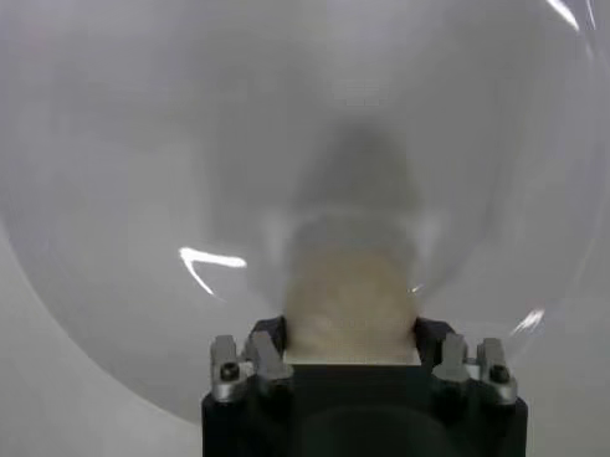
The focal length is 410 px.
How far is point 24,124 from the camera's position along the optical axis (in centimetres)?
21.1

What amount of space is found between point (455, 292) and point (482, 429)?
117 millimetres

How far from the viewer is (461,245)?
0.238m

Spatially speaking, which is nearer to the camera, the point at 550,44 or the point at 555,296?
the point at 550,44

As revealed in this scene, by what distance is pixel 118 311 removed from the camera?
0.771 ft

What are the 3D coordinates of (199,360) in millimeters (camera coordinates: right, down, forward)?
(-62, 78, 245)

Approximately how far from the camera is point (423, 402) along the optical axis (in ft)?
0.469

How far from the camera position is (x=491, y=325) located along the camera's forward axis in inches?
9.55

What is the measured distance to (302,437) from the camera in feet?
0.404

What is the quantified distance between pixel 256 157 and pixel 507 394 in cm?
16.6

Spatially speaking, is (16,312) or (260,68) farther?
(16,312)

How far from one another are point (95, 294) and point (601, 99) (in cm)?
30.9

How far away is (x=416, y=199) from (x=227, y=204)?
0.108 meters

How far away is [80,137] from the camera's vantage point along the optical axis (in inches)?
8.70

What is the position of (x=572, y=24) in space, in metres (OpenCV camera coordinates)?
(0.140, -0.107, 0.203)

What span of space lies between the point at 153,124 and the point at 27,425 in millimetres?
195

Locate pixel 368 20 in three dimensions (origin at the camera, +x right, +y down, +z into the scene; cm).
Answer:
(3.4, -11.2, 21.6)

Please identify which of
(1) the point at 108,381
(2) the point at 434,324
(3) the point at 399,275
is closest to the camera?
(2) the point at 434,324

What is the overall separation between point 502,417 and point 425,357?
0.198 ft

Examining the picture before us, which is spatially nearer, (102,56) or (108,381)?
(102,56)

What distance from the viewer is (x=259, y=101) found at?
0.224 metres

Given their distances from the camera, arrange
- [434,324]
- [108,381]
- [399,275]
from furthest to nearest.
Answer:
1. [108,381]
2. [399,275]
3. [434,324]

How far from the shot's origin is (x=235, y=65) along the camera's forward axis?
0.221m
